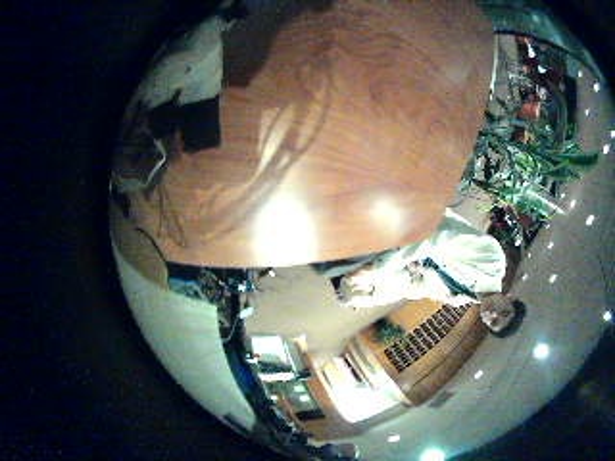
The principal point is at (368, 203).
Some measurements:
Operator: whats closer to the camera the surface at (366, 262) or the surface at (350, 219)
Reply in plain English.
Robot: Of the surface at (366, 262) and the surface at (350, 219), the camera is closer to the surface at (350, 219).
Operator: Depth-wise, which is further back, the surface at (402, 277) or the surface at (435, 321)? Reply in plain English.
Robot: Of the surface at (402, 277) and the surface at (435, 321), the one sitting further away is the surface at (435, 321).
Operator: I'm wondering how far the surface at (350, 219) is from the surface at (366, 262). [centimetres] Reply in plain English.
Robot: Measured point to point, the surface at (366, 262) and the surface at (350, 219) are 40.3 centimetres apart.
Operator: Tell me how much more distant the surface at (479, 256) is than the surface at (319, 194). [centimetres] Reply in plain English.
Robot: The front-to-back separation from the surface at (319, 194) back to the surface at (479, 256) is 33.1 centimetres.
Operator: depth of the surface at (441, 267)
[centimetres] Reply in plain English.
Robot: Measured from the camera, the surface at (441, 267) is 56.2 centimetres away.
